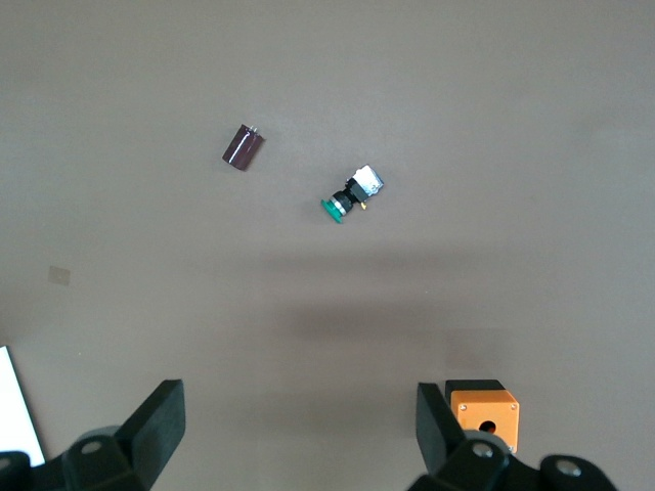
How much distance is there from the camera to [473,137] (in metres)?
0.511

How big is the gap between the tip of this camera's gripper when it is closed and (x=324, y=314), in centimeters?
38.6

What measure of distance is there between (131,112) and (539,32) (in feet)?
1.744

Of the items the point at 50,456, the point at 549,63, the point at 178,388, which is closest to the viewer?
the point at 178,388

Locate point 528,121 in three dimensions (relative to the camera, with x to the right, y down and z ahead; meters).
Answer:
(0.256, -0.163, 0.507)

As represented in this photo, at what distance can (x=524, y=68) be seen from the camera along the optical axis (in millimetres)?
498

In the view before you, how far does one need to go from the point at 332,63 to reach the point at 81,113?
1.098ft

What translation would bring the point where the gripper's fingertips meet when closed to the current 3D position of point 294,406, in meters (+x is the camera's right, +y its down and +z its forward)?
(-0.041, 0.170, 0.405)

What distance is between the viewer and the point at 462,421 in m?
0.506

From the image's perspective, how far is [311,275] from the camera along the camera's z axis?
1.776 feet

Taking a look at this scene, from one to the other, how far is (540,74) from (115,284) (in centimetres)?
63.2

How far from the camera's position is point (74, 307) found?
554 millimetres

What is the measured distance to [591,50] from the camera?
49.4 centimetres

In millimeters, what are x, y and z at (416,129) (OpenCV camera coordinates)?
(111, -152, 511)

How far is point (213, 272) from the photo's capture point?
1.782 feet

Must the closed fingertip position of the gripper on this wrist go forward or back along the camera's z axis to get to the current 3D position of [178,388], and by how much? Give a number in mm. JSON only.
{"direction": "back", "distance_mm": 20}

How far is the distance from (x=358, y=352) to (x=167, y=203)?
332 mm

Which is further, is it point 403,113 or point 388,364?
point 388,364

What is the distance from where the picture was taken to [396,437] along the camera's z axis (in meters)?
0.573

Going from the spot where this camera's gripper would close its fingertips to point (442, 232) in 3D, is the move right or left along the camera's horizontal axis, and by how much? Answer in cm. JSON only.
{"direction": "right", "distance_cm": 16.1}

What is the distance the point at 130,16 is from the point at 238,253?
1.083ft

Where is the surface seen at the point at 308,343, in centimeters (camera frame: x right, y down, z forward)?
(-3.0, 13.5, 55.5)

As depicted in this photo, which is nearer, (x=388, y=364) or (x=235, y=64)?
(x=235, y=64)

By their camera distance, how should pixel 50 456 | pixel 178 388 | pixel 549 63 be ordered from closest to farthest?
pixel 178 388, pixel 549 63, pixel 50 456

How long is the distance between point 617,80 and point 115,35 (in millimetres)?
643

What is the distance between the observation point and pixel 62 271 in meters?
0.547
